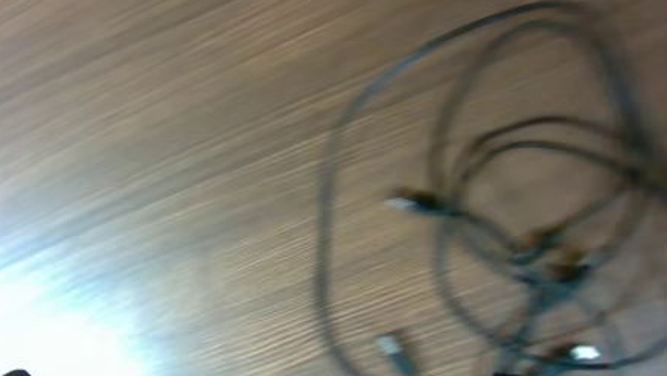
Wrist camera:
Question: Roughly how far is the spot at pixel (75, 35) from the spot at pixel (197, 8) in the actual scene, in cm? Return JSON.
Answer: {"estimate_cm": 10.5}

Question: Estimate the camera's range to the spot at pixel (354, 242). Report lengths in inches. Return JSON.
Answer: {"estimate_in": 13.4}

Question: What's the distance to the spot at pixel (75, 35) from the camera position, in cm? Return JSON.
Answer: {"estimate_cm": 38.2}

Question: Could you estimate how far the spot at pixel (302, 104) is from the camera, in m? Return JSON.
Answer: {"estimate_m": 0.357}

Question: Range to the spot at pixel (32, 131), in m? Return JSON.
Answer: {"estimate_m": 0.374}

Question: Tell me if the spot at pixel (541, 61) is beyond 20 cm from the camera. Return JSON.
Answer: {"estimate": true}

